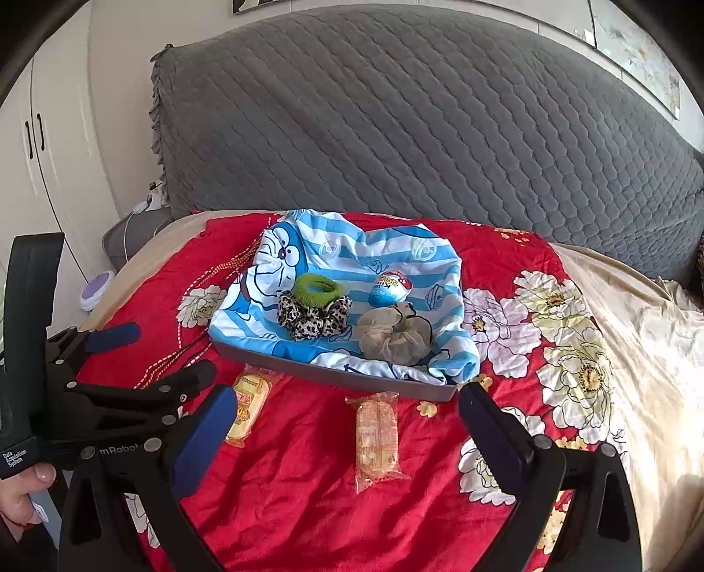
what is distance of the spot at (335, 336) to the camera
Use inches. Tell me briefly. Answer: Approximately 13.4 inches.
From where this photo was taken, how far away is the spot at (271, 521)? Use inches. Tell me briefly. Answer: About 7.3 inches from the camera.
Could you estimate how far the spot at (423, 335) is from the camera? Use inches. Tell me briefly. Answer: About 11.2 inches.
